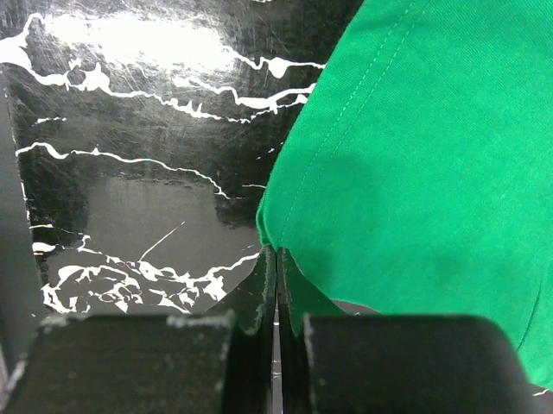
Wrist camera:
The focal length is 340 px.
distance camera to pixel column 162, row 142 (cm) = 14.1
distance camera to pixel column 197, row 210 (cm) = 15.5
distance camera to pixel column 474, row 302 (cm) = 18.2
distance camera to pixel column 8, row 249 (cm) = 15.9
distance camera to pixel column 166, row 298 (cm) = 17.6
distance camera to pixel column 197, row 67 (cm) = 12.9
